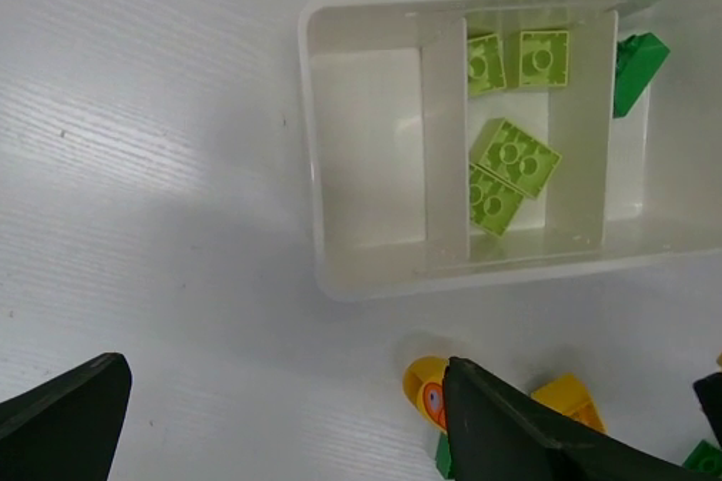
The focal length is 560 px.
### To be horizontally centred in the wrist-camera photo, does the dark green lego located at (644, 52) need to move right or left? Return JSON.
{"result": "left"}

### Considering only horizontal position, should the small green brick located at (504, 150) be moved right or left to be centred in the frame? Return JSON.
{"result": "left"}

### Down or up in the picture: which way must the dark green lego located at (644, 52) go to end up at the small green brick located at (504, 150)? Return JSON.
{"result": "down"}

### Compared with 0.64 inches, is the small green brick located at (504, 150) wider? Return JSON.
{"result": true}

